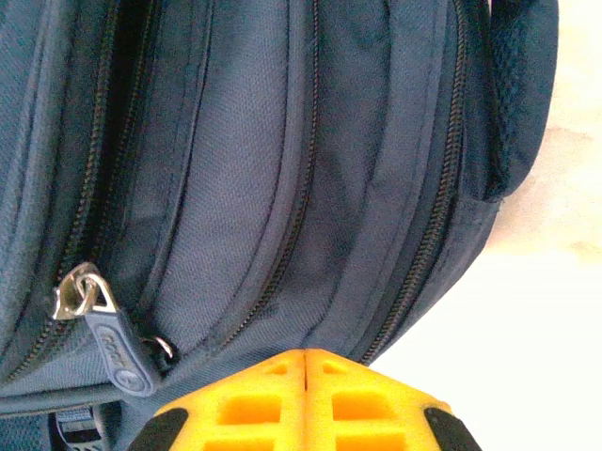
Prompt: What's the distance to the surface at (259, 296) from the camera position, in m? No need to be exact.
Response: about 0.10 m

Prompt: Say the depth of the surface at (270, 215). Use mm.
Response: about 95 mm

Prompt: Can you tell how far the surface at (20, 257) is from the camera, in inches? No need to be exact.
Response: about 3 in

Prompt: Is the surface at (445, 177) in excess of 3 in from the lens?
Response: yes

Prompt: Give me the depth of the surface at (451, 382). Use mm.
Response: about 176 mm

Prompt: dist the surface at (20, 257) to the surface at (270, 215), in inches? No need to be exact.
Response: about 2 in

